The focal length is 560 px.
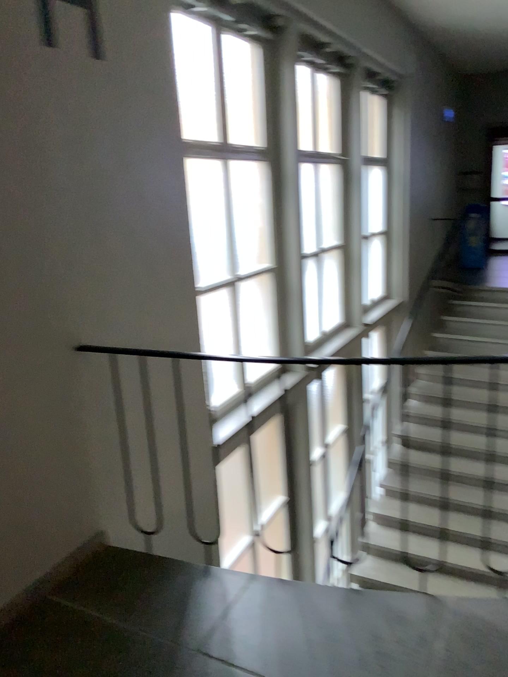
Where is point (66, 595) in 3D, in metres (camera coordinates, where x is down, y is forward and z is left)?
(1.02, 2.16, 0.72)

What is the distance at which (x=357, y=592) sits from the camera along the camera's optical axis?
210 cm

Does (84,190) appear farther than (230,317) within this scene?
No

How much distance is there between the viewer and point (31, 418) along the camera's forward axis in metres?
2.12

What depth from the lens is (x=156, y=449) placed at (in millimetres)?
2824

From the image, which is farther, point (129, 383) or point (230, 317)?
point (230, 317)

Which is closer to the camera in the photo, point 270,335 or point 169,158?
point 169,158

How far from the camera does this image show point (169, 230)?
9.39 ft

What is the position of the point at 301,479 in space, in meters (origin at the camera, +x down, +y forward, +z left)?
(1.29, 4.91, -0.43)

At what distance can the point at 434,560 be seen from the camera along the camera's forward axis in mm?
2082

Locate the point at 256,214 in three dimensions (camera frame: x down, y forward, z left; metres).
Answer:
(-0.89, 4.28, -0.03)

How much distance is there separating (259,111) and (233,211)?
91 centimetres

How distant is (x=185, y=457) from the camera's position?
306 centimetres

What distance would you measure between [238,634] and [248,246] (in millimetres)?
2812

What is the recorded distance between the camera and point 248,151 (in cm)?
410

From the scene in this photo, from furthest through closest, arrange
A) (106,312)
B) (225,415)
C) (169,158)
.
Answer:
1. (225,415)
2. (169,158)
3. (106,312)

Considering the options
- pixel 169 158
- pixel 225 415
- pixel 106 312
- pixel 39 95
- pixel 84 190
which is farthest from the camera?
pixel 225 415

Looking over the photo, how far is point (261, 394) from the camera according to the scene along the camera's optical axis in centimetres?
412

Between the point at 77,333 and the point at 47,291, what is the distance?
0.23 meters

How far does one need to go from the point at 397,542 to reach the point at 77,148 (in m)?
1.98

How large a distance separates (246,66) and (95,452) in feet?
9.73

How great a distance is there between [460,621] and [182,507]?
161 centimetres

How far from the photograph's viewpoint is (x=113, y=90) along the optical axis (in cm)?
243
